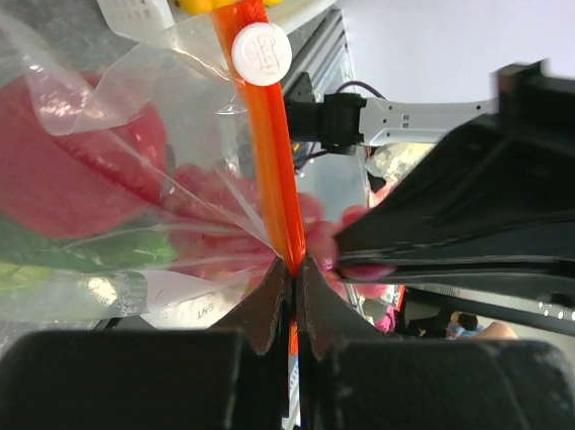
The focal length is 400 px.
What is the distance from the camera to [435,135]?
18.85 inches

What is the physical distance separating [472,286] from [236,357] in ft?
0.425

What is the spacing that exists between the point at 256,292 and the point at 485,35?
2.567 feet

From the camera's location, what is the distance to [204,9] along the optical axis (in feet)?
1.229

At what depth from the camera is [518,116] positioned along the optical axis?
0.148 metres

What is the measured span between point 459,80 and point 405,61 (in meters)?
0.115

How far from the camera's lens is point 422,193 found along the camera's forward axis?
0.510ft

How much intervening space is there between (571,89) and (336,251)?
0.100 m

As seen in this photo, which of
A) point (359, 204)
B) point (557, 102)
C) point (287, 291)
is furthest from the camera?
point (359, 204)

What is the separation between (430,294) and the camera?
11.996 feet

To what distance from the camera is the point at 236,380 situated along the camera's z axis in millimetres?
34

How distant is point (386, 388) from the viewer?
0.101ft

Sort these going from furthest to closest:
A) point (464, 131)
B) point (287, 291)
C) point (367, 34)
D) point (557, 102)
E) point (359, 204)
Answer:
point (359, 204) → point (367, 34) → point (464, 131) → point (557, 102) → point (287, 291)

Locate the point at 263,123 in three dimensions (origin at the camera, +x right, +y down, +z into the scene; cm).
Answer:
(-0.7, -2.6, 11.4)

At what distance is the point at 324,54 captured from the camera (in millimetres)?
738

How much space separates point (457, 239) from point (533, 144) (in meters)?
0.043

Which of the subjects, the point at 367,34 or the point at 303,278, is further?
the point at 367,34

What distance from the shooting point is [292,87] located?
0.641 metres

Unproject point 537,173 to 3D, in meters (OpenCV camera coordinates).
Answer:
(0.088, -0.015, 0.135)

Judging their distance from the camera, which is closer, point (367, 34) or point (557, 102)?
point (557, 102)

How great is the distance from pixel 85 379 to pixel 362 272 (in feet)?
0.422

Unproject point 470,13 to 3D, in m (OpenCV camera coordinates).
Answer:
(0.325, -0.359, 0.682)

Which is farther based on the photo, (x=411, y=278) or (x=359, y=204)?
(x=359, y=204)
